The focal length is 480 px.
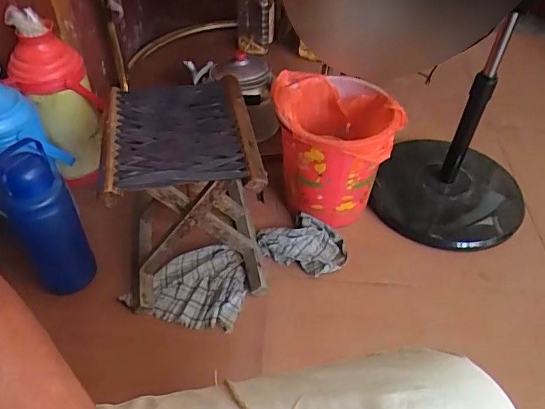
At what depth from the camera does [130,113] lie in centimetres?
85.5

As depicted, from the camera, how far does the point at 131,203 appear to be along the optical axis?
112.6 centimetres

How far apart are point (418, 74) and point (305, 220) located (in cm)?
60.4

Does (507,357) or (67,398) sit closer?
(67,398)

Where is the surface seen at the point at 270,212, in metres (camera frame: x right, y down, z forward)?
(-0.004, 0.019, 1.114)

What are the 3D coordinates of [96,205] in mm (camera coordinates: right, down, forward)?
(-422, 4, 1149)

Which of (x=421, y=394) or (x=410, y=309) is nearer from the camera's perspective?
(x=421, y=394)

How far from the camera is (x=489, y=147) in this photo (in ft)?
4.288

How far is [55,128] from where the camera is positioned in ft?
3.355

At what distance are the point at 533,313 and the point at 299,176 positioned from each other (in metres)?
0.520

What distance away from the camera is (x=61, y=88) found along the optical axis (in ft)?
3.156

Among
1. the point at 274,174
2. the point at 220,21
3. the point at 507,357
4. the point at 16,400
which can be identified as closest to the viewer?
the point at 16,400

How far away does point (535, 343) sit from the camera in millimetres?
874

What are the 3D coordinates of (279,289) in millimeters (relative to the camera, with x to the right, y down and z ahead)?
(14, 169, 954)

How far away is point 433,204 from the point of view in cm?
112.4

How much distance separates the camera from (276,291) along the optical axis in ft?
3.112

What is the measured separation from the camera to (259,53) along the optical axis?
162.0cm

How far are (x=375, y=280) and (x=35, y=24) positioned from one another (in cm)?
82.0

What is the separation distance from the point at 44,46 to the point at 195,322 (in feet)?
1.971

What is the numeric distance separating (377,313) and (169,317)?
15.55 inches

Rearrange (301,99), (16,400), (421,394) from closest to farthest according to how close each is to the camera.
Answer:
(16,400), (421,394), (301,99)

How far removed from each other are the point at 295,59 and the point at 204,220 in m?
0.968

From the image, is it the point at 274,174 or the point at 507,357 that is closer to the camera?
the point at 507,357
